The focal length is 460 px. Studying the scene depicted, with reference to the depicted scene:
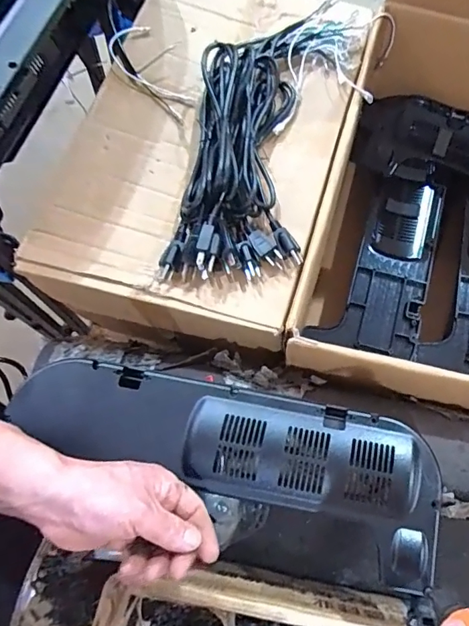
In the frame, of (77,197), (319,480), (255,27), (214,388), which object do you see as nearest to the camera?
(319,480)

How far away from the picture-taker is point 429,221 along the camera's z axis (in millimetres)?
704

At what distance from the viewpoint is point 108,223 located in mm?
619

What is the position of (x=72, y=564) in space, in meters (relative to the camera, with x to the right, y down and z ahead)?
(-0.225, 0.364, 0.719)

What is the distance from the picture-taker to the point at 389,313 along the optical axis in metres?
0.669

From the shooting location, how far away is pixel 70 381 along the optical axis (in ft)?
1.852

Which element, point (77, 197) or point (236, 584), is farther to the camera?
point (77, 197)

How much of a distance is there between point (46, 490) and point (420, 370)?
0.374 m

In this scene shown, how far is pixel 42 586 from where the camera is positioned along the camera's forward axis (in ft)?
2.310

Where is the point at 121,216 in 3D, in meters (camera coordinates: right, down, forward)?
(-0.138, -0.126, 0.626)

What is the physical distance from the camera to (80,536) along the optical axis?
0.424 m

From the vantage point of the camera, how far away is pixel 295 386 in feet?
1.866

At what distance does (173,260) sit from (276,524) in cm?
43.3

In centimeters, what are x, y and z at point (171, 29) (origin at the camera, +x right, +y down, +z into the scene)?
(-8.7, -42.2, 70.4)

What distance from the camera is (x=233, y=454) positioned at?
1.629 feet

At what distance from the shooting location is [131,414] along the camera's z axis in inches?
21.69

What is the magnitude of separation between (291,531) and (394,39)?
2.564 feet

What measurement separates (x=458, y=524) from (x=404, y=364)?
1.182ft

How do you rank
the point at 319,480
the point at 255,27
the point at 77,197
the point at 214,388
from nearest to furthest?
1. the point at 319,480
2. the point at 214,388
3. the point at 77,197
4. the point at 255,27

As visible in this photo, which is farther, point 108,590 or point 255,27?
point 255,27

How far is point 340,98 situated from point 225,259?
0.301 metres

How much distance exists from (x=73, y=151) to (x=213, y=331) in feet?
0.996

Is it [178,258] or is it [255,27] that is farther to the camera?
[255,27]
